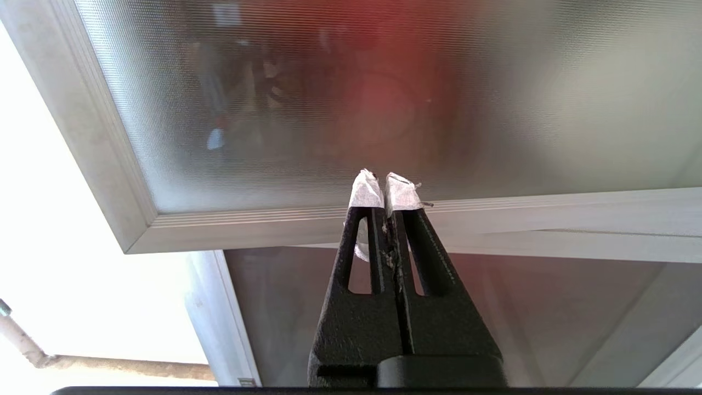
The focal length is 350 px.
the spot at pixel (x=292, y=212) depth estimate: 12.9 in
the spot at pixel (x=626, y=130) ↔ the spot at pixel (x=174, y=333) distance: 37.9 in
point-to-point distance the spot at pixel (x=468, y=61)–the spot at pixel (x=608, y=27): 3.9 in
